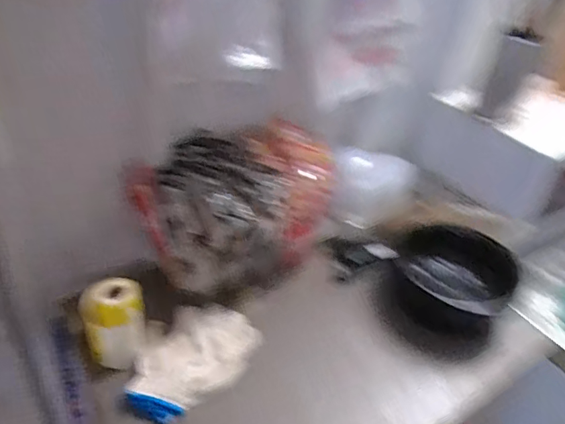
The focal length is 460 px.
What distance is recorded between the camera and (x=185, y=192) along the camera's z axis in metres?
0.768

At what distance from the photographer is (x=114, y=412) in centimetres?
64.0

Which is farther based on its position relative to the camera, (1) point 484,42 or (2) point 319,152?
(1) point 484,42

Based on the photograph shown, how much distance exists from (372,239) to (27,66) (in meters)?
0.672

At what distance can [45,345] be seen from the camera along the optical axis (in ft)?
2.844

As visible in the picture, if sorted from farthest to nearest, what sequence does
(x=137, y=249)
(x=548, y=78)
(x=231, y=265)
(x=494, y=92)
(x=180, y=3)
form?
1. (x=548, y=78)
2. (x=494, y=92)
3. (x=137, y=249)
4. (x=231, y=265)
5. (x=180, y=3)

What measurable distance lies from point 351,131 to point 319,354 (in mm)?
452

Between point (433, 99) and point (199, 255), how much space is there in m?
0.599

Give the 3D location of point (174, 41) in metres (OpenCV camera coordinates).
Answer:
(-0.193, -0.304, 0.827)

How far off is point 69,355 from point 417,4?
0.918 metres

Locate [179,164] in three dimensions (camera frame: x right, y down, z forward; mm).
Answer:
(-176, -82, 790)

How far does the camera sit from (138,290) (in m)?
0.716

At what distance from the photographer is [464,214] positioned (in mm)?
944

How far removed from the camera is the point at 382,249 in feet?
2.961

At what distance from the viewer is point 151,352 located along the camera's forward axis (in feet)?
2.308

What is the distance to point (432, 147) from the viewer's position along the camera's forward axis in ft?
3.354

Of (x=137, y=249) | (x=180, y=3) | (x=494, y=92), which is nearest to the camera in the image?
(x=180, y=3)

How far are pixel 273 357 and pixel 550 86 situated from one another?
2.962 feet

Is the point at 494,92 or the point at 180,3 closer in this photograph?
the point at 180,3

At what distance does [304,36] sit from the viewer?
2.497 feet

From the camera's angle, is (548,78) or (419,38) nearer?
(419,38)

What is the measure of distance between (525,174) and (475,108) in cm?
17.1

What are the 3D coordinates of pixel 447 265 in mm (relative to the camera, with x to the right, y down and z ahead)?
(314, 102, 881)
